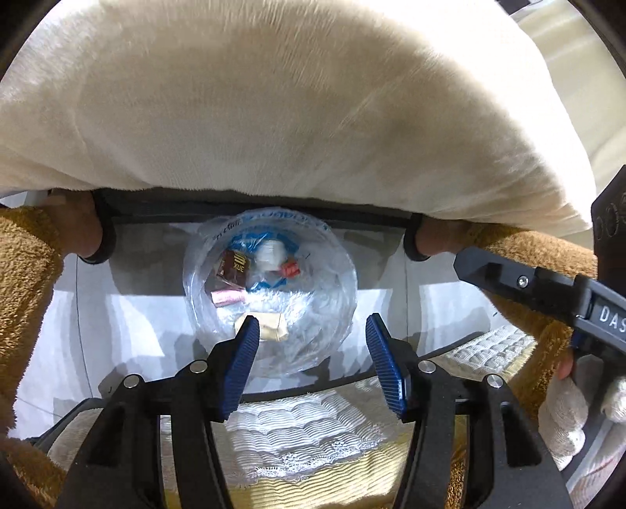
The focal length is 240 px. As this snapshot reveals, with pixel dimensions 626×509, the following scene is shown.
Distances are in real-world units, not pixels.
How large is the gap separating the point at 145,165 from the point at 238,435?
1.013ft

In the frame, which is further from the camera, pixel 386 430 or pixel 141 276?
pixel 141 276

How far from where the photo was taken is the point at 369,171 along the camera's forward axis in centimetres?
14.3

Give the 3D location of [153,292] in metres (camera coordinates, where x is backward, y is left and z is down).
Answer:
(-0.387, 0.309, 0.059)

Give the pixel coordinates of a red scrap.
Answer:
(290, 269)

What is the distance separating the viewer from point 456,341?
66.3 centimetres

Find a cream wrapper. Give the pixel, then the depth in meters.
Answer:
(270,327), 0.423 meters

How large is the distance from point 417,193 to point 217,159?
14.8cm

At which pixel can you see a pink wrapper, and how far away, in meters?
[227,298], 0.409 meters

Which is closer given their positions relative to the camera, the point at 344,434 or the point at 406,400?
the point at 406,400

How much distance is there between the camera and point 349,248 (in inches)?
21.03

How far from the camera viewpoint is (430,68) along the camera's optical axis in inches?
2.42

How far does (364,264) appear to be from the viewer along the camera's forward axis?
0.548 meters

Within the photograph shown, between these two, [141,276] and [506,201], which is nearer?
[506,201]

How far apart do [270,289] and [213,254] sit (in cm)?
14.2

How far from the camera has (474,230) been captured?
1.033ft

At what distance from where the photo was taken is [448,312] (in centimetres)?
65.3

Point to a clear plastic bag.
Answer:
(270,290)

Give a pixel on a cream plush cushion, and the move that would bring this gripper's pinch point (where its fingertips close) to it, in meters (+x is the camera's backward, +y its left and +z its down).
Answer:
(274, 98), offset (0.053, 0.015, -0.098)

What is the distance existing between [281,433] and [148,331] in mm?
317

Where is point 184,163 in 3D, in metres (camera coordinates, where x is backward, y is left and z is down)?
(-0.114, 0.073, -0.055)

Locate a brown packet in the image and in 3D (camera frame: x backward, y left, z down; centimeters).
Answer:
(234, 267), at (-41.5, 14.3, 1.1)

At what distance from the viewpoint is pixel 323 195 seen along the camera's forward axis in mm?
185
